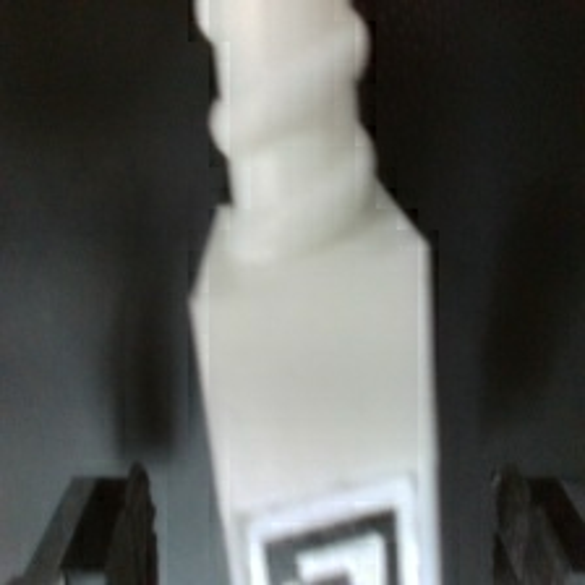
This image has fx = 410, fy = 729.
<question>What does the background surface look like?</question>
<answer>A plain, dark surface</answer>
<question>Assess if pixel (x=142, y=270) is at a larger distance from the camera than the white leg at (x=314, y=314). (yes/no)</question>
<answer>Yes.</answer>
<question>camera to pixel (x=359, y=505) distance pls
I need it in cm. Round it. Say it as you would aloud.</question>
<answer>Six centimetres.</answer>
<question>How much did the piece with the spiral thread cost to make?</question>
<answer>The photo can't tell how much it cost to make.</answer>
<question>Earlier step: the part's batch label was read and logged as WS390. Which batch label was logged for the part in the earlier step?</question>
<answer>WS390</answer>
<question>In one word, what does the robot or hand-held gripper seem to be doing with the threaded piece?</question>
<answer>Grasping</answer>
